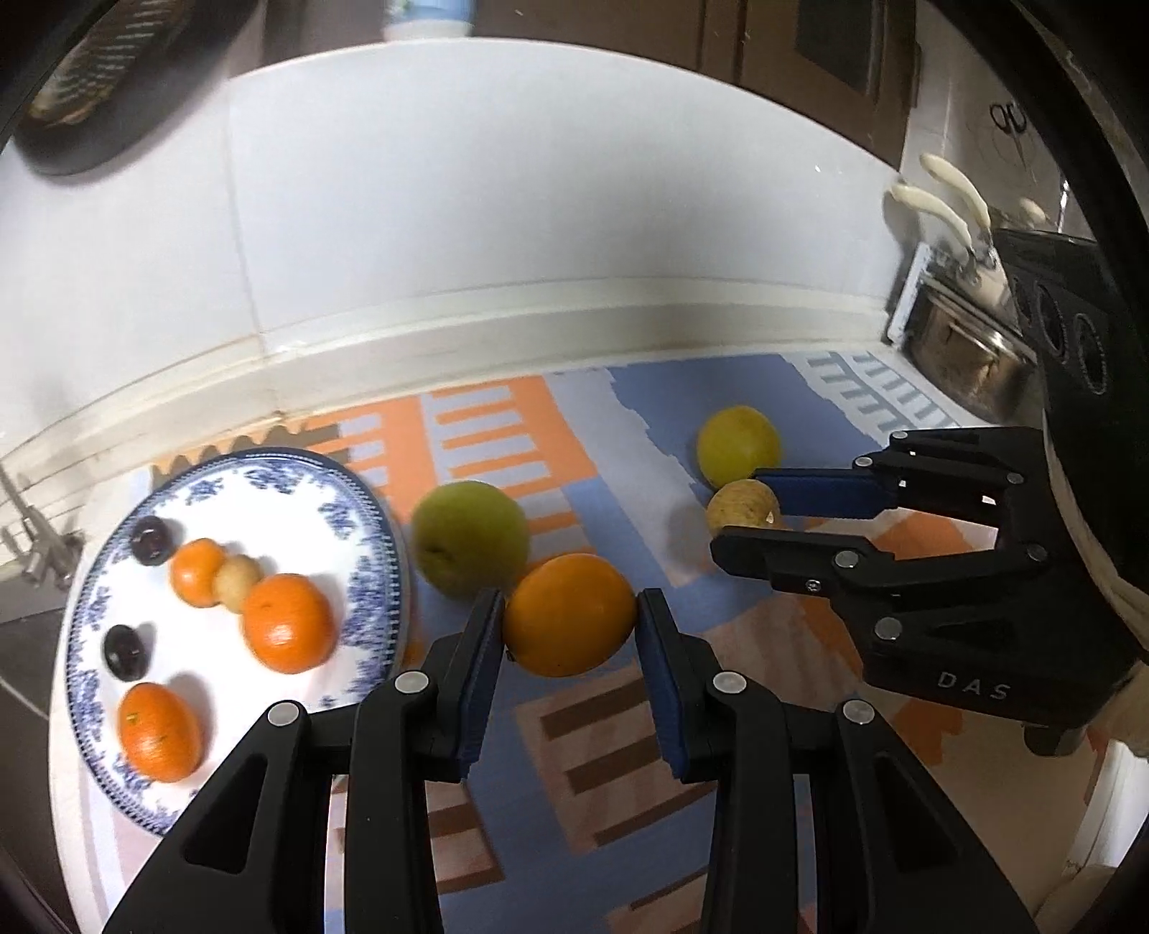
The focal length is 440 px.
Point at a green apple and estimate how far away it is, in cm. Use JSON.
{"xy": [471, 537], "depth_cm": 15.8}
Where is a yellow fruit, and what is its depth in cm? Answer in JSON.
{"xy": [738, 444], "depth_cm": 21.4}
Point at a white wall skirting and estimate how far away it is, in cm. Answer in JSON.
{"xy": [503, 324], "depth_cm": 29.7}
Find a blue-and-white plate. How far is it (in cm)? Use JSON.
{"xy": [360, 504], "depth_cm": 19.8}
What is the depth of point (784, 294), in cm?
38.6
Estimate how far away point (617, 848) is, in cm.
11.2
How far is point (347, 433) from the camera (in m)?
0.252
